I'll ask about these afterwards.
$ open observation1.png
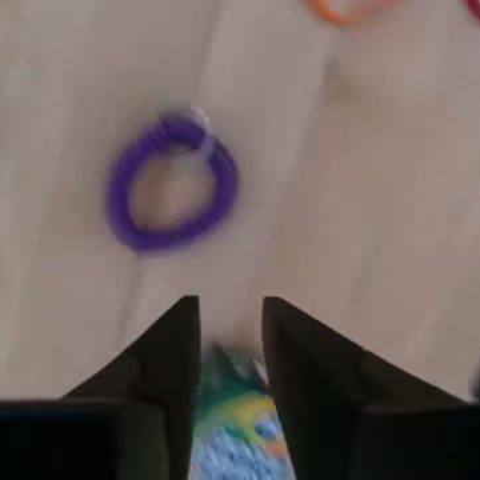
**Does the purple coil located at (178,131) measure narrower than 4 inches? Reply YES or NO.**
YES.

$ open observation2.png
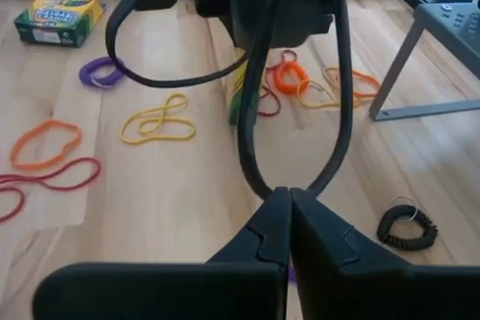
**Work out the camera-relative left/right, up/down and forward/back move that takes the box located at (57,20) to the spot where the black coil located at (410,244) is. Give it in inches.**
Right 15.5 inches; down 9.7 inches; back 5.5 inches.

